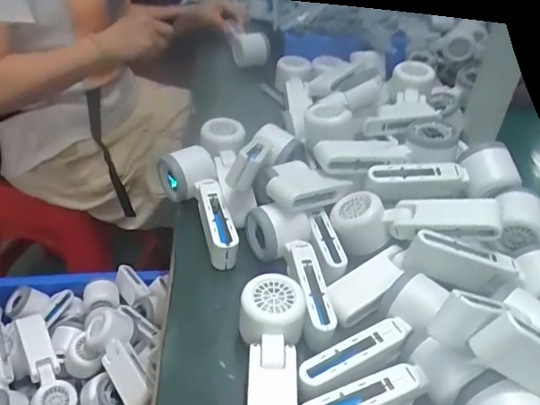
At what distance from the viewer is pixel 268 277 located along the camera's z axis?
1.475 ft

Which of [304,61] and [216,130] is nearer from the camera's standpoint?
[216,130]

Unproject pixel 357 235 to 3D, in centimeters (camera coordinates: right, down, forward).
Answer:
(9.2, 3.4, 51.9)

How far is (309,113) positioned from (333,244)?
0.196 meters

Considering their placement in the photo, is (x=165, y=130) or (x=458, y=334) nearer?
(x=458, y=334)

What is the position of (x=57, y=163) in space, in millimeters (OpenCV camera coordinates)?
(-379, -70, 891)

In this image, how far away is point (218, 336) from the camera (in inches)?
18.19

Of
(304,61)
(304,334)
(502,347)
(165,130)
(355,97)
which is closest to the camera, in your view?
(502,347)

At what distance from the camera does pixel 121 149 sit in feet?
3.155

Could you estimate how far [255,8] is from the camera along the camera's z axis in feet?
3.680

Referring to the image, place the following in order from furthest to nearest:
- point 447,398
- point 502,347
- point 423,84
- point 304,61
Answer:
1. point 304,61
2. point 423,84
3. point 447,398
4. point 502,347

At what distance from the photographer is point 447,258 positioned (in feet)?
1.566

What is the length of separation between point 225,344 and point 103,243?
0.749m

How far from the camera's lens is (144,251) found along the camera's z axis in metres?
1.194

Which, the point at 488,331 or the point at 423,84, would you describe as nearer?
the point at 488,331

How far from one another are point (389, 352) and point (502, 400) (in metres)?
0.090

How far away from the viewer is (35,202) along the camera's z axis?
0.971 meters

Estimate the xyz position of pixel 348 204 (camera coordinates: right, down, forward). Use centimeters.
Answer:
(8.6, 0.2, 54.3)

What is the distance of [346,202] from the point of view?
0.547m

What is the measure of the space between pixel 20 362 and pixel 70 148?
14.25 inches

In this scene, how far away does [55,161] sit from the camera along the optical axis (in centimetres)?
88.4

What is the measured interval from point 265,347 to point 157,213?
68.1 cm

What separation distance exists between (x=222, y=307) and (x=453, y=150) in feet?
1.035
